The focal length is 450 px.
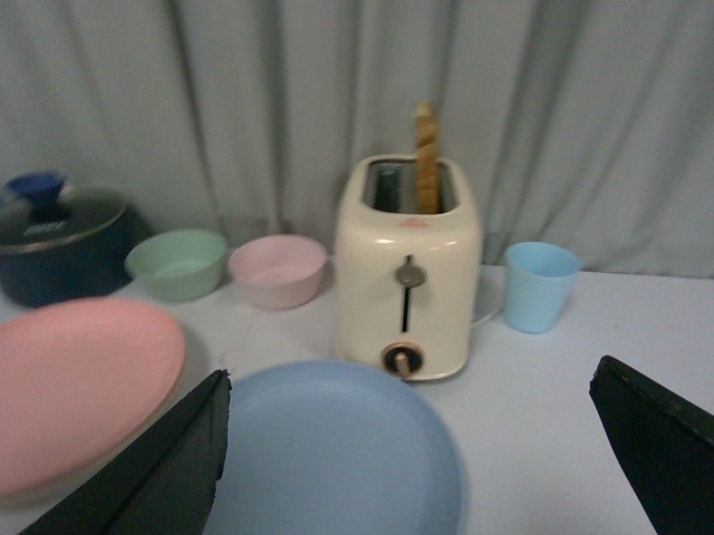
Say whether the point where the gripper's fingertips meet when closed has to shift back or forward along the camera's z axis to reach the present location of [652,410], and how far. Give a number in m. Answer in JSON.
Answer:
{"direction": "back", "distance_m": 0.022}

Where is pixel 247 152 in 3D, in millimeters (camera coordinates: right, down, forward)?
(-134, -147, 537)

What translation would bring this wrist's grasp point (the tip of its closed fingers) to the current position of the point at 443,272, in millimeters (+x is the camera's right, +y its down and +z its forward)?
(60, -23, 254)

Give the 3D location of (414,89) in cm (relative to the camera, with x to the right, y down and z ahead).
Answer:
(6.1, -19.7, 47.6)

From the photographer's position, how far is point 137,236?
0.633m

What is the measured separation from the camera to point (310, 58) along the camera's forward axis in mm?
452

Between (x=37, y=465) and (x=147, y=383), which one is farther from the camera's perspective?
(x=147, y=383)

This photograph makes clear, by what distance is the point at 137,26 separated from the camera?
45.3 centimetres

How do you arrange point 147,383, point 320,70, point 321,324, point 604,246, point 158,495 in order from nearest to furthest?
point 158,495 < point 147,383 < point 320,70 < point 321,324 < point 604,246

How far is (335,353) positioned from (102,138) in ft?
1.292

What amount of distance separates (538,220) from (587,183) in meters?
0.068

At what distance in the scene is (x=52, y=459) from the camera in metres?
0.350

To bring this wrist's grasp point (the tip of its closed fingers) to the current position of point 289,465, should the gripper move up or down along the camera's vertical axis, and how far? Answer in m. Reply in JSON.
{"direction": "down", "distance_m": 0.130}

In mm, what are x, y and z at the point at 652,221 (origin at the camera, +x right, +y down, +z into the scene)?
(362, -64, 541)

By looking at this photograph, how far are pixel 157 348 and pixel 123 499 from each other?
1.361 feet

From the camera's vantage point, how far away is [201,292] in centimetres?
53.9

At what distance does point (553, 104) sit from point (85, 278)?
562 millimetres

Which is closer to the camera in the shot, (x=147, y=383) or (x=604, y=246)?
(x=147, y=383)

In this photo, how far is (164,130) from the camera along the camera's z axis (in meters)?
0.521

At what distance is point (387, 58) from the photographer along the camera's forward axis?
1.496 ft

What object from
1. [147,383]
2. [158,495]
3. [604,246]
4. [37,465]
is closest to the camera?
[158,495]

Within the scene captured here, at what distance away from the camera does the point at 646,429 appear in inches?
3.18

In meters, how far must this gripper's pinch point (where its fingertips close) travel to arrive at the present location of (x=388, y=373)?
0.316

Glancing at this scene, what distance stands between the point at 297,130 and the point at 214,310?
22.9cm

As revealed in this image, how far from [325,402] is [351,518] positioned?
0.107 metres

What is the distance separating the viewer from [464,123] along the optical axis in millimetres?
479
